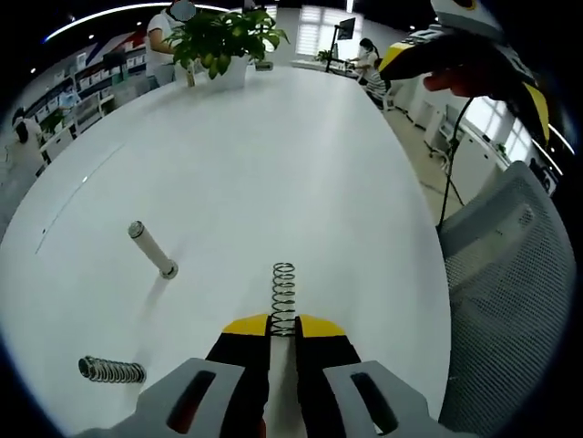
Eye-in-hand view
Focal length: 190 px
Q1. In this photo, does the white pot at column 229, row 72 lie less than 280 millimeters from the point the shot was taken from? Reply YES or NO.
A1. NO.

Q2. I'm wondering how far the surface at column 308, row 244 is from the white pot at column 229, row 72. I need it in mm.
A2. 617 millimeters.

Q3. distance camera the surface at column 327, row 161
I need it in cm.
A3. 24.9 centimeters.

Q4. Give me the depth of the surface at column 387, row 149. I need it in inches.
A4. 12.1 inches.

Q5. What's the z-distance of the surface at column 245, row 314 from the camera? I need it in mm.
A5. 122 millimeters.

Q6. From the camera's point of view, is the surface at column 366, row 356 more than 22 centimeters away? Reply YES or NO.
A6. NO.

